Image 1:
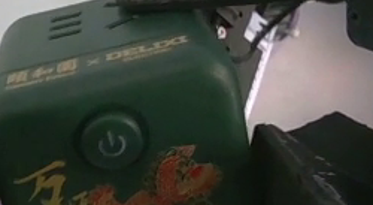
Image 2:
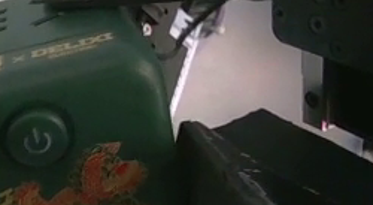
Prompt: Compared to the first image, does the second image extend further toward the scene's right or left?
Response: right

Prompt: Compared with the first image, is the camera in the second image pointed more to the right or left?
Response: right

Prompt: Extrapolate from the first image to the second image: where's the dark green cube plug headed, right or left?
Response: left

